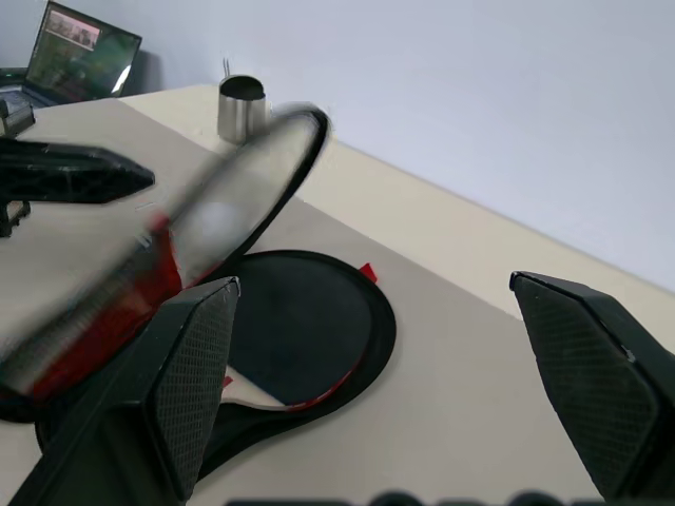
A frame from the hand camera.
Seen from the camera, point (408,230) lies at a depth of 50.4cm.
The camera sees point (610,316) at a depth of 7.2cm.
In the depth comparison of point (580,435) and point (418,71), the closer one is point (580,435).
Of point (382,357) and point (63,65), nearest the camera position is point (382,357).
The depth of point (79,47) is 98.2cm.
